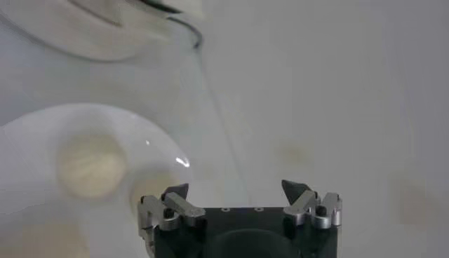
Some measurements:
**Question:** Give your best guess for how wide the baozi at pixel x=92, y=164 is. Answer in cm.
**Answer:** 8.5 cm.

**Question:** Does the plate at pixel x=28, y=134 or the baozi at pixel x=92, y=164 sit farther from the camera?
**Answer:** The baozi.

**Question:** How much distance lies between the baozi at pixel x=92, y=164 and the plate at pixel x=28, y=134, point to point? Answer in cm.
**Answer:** 7.7 cm.

